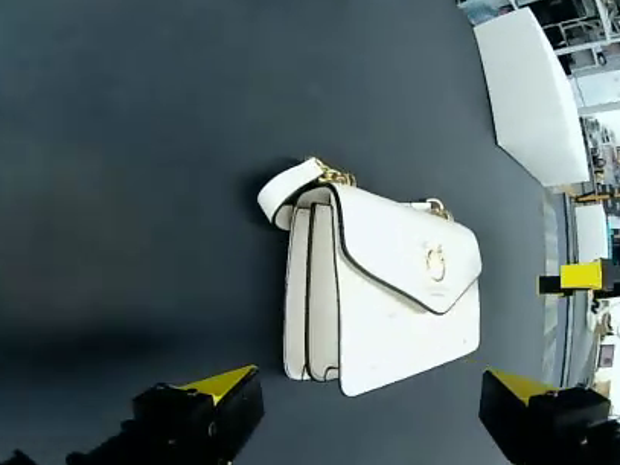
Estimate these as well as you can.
Query: Need depth of the spot at (165, 44) from the camera. No need to be exact.
Result: around 19 cm
Query: How far apart, point to point, are the spot at (171, 366) and the spot at (399, 459)? No need to be exact.
Result: around 27 cm
Query: So how far away from us is the spot at (140, 316) in this picture? No need to be exact.
Result: around 17 cm
Query: At what distance from the camera does the spot at (399, 459) appear? No need to be exact.
Result: around 28 cm
